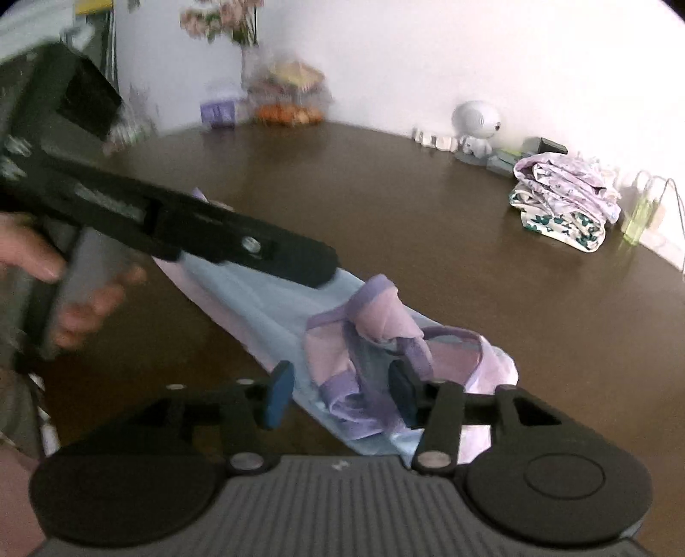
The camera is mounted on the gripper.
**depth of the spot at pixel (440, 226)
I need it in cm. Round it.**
36

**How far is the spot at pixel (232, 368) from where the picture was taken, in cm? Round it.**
20

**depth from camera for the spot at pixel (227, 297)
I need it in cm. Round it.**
25

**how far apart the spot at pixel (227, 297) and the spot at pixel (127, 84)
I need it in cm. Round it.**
282

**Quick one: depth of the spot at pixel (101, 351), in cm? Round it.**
20

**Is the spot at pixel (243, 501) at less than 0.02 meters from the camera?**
No.

